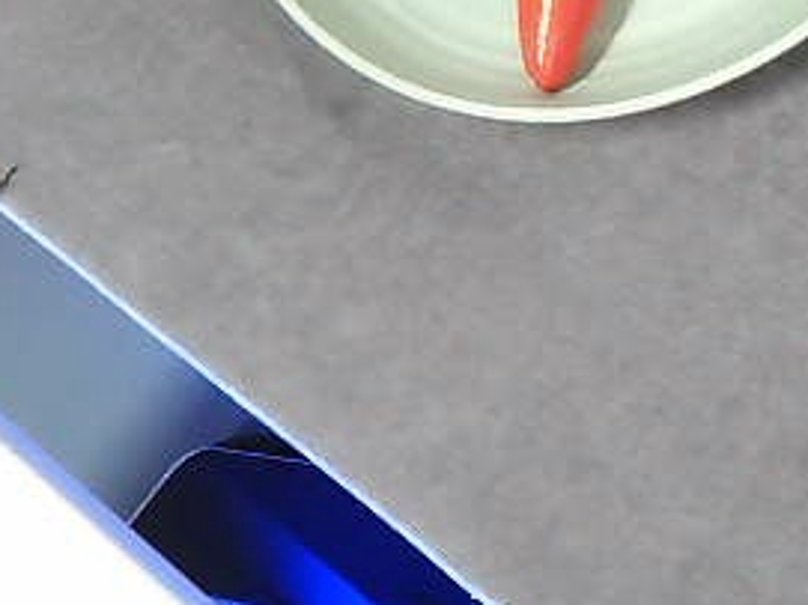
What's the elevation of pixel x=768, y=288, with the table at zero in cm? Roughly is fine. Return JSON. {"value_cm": 0}
